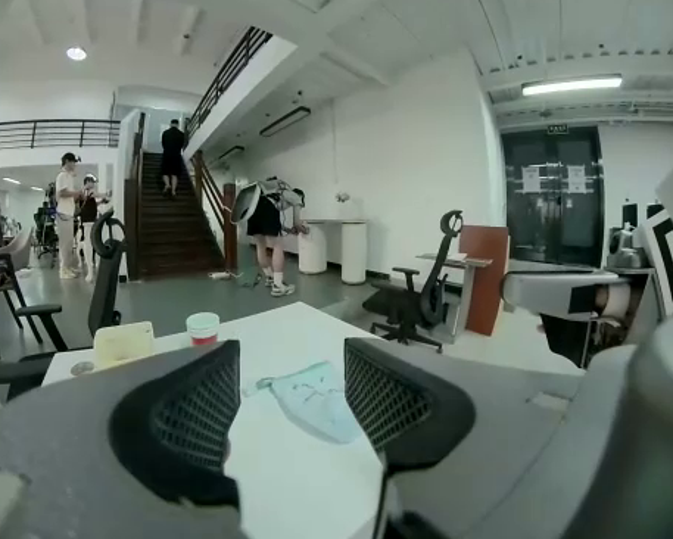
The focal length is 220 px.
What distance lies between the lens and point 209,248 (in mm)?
3203

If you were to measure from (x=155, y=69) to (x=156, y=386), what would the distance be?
5.002 m

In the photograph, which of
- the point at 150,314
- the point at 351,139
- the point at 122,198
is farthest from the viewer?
the point at 351,139

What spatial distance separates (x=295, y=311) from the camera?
793 millimetres

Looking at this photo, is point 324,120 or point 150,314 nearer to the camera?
point 150,314

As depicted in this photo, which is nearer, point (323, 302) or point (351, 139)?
point (323, 302)

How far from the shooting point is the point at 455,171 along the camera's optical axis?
6.602ft

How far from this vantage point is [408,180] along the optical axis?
2.342m

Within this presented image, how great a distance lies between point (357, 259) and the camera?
267.8 cm

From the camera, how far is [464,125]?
1832 millimetres

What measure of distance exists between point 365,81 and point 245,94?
1.579 metres

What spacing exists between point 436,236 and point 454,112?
127.9 centimetres

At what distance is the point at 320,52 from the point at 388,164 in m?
1.421

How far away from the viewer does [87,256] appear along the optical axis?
5.714 feet

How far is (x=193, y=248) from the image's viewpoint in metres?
3.007

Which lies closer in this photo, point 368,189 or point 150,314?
point 150,314

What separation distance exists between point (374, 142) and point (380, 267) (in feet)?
5.085

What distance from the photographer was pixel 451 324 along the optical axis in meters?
2.022

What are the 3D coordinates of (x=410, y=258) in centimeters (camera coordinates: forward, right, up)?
(252.8, 83.0, 11.2)

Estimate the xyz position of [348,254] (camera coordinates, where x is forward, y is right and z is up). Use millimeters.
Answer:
(2682, 144, 183)

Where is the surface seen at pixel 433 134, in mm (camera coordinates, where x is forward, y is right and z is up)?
(2040, 1076, 1351)

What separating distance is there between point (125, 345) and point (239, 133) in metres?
4.462

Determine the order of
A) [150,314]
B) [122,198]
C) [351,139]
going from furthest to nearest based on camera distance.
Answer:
[351,139], [122,198], [150,314]
